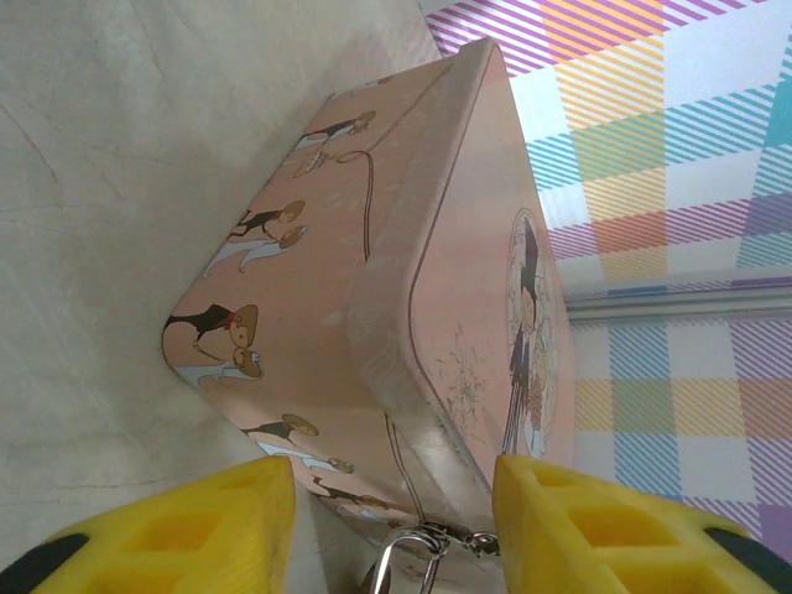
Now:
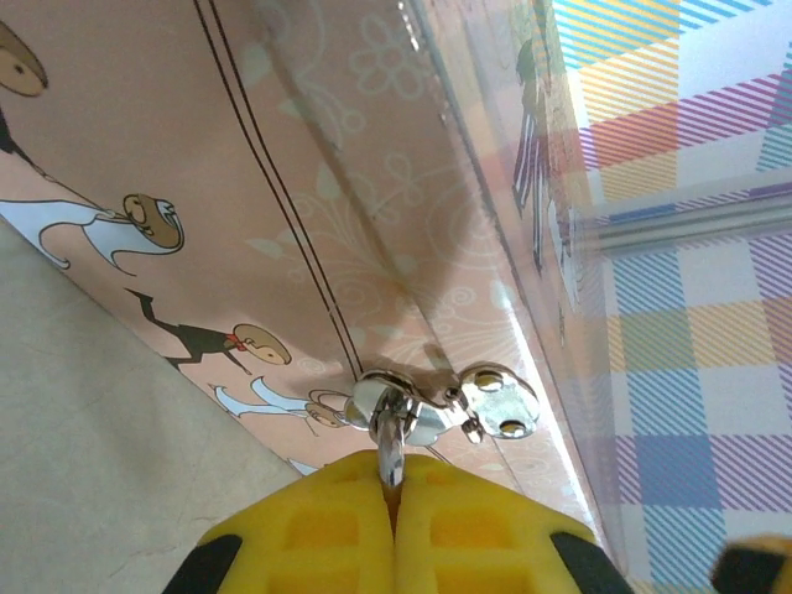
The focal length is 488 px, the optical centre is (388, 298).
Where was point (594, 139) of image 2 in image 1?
[594, 232]
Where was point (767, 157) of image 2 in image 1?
[745, 258]
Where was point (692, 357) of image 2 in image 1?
[673, 424]
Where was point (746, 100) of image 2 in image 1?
[723, 215]
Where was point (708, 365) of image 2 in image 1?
[686, 433]
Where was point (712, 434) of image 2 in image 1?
[685, 496]
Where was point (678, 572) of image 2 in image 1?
out of view
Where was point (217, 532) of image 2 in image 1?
on the gripper
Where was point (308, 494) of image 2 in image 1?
on the gripper
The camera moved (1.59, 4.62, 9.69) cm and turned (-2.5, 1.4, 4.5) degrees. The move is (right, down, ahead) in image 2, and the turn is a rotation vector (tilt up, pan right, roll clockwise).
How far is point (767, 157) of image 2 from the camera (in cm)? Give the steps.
Match in image 1: (745, 258)
Lens distortion: small
Without the rotation = (745, 258) rotated by (2.5, -1.4, -4.5) degrees = (724, 210)
Parallax in y = 210 − 157 = 53 px
Pixels from centre = 210 − 298 = -88 px
Depth = (focal length × move down − pixels from centre × move ahead) / parallax = (488 × 4.62 − (-88) × 9.69) / 53 = (2254.56 − (-852.72)) / 53 = 3107.28 / 53 = 58.6 cm
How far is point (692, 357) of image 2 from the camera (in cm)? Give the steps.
Match in image 1: (673, 424)
Lens distortion: small
Without the rotation = (673, 424) rotated by (2.5, -1.4, -4.5) degrees = (663, 378)
Parallax in x = 663 − 692 = -29 px
Pixels from centre = 663 − 388 = 275 px
Depth = (focal length × move right − pixels from centre × move ahead) / parallax = (488 × 1.59 − 275 × 9.69) / (-29) = (775.92 − 2664.75) / (-29) = -1888.83 / (-29) = 65.1 cm
